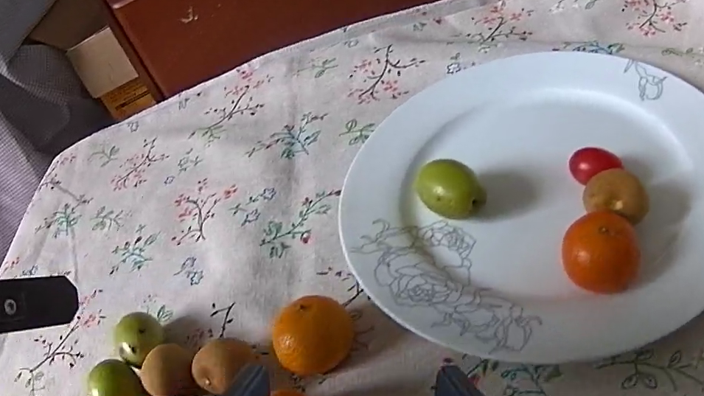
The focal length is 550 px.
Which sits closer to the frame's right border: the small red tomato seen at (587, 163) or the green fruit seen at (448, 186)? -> the small red tomato
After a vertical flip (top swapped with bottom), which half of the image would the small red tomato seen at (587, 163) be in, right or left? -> right
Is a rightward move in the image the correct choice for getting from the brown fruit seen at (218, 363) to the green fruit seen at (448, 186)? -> yes
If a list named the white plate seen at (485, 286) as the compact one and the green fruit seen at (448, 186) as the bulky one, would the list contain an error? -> yes
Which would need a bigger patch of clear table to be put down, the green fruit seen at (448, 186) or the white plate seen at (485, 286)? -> the white plate
